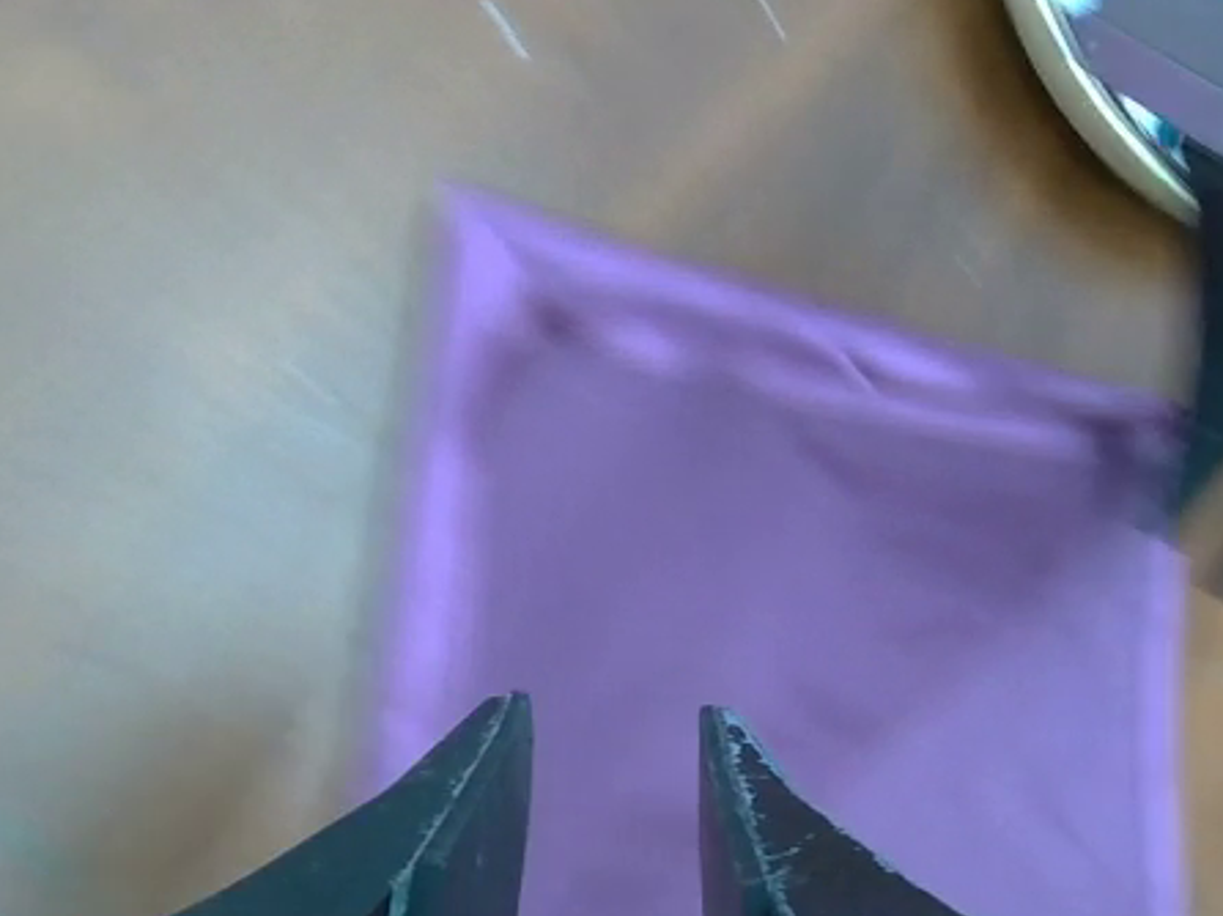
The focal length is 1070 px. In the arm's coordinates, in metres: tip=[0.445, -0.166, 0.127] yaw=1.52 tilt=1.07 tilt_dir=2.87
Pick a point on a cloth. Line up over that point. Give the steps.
Cloth: pixel (697, 492)
Where the gripper would land: (449, 733)
Offset right in the picture ≈ 0.064 m
Offset up in the picture ≈ 0.064 m
Picture right, in the arm's axes = (cos(yaw), sin(yaw)) = (cos(1.52), sin(1.52)) = (0.051, 0.999)
Picture up, in the arm's axes = (-sin(yaw), cos(yaw)) = (-0.999, 0.051)
Move = offset right × picture right + offset up × picture up = 0.064 × (0.051, 0.999) + 0.064 × (-0.999, 0.051) = (-0.061, 0.067) m
New position = tip + move = (0.445, -0.166) + (-0.061, 0.067) = (0.384, -0.099) m
Length of the move = √((-0.061)² + 0.067²) = 0.091 m
Already lined up (within 0.02 m)? 0.091 ≥ 0.02, so no
